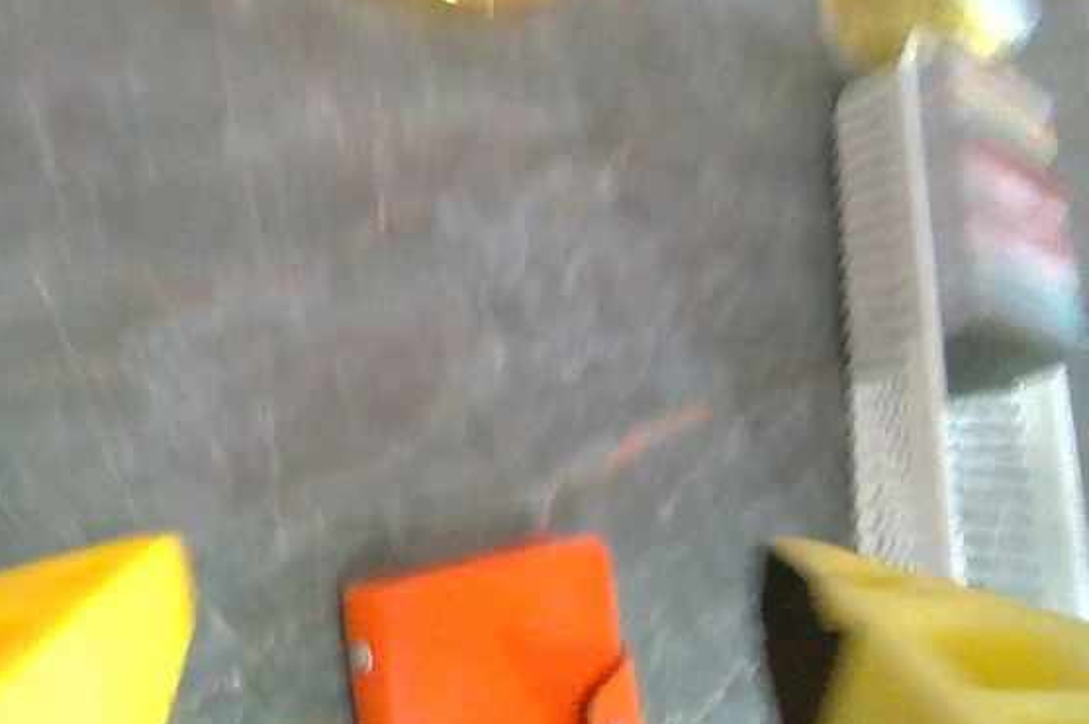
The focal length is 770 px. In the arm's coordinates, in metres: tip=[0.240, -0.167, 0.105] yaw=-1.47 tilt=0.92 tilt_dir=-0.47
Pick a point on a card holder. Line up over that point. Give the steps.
Card holder: pixel (482, 648)
Going straight down, the gripper lands at: (215, 554)
Error right in the image ~ 0.064 m
Error up in the image ~ -0.024 m
Image right, in the arm's axes = (cos(yaw), sin(yaw)) = (cos(-1.47), sin(-1.47)) = (0.101, -0.995)
Image up, in the arm's axes = (-sin(yaw), cos(yaw)) = (0.995, 0.101)
Move = error right * image right + error up * image up = 0.064 * (0.101, -0.995) + (-0.024) * (0.995, 0.101) = (-0.017, -0.066) m
Target = tip + move = (0.240, -0.167) + (-0.017, -0.066) = (0.223, -0.233) m
Distance to move = sqrt((-0.017)**2 + (-0.066)**2) = 0.068 m
Lined up before the move (within 0.02 m)? 0.068 >= 0.02, so no
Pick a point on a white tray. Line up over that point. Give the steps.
White tray: pixel (903, 394)
Going straight down, the gripper lands at: (215, 554)
Error right in the image ~ 0.247 m
Error up in the image ~ 0.051 m
Image right, in the arm's axes = (cos(yaw), sin(yaw)) = (cos(-1.47), sin(-1.47)) = (0.101, -0.995)
Image up, in the arm's axes = (-sin(yaw), cos(yaw)) = (0.995, 0.101)
Move = error right * image right + error up * image up = 0.247 * (0.101, -0.995) + 0.051 * (0.995, 0.101) = (0.076, -0.241) m
Target = tip + move = (0.240, -0.167) + (0.076, -0.241) = (0.316, -0.408) m
Distance to move = sqrt(0.076**2 + (-0.241)**2) = 0.253 m
Lined up before the move (within 0.02 m)? 0.253 >= 0.02, so no
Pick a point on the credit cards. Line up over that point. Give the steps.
Credit cards: pixel (1007, 218)
Going straight down, the gripper lands at: (215, 554)
Error right in the image ~ 0.289 m
Error up in the image ~ 0.122 m
Image right, in the arm's axes = (cos(yaw), sin(yaw)) = (cos(-1.47), sin(-1.47)) = (0.101, -0.995)
Image up, in the arm's axes = (-sin(yaw), cos(yaw)) = (0.995, 0.101)
Move = error right * image right + error up * image up = 0.289 * (0.101, -0.995) + 0.122 * (0.995, 0.101) = (0.151, -0.275) m
Target = tip + move = (0.240, -0.167) + (0.151, -0.275) = (0.391, -0.442) m
Distance to move = sqrt(0.151**2 + (-0.275)**2) = 0.314 m
Lined up before the move (within 0.02 m)? 0.314 >= 0.02, so no
